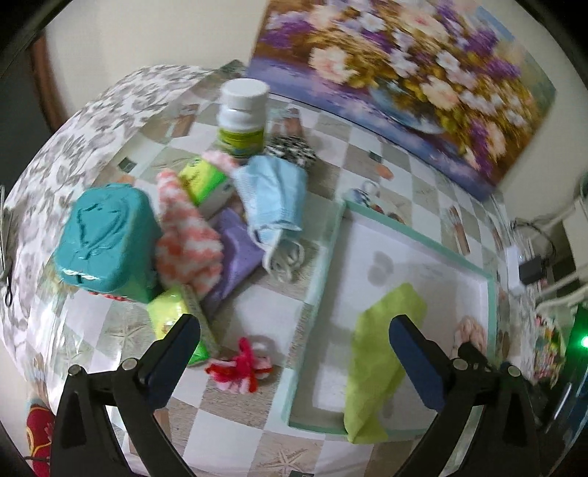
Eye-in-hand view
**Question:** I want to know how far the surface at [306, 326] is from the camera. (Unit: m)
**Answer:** 0.21 m

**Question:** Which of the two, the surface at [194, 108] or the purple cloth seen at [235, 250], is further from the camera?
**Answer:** the surface at [194, 108]

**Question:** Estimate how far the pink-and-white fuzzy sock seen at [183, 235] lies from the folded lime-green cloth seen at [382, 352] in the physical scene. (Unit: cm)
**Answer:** 22 cm

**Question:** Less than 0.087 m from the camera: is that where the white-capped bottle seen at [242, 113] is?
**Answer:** no

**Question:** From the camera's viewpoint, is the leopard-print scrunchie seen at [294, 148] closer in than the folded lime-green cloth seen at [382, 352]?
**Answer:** no

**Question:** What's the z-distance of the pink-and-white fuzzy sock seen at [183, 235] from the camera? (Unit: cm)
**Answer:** 17 cm

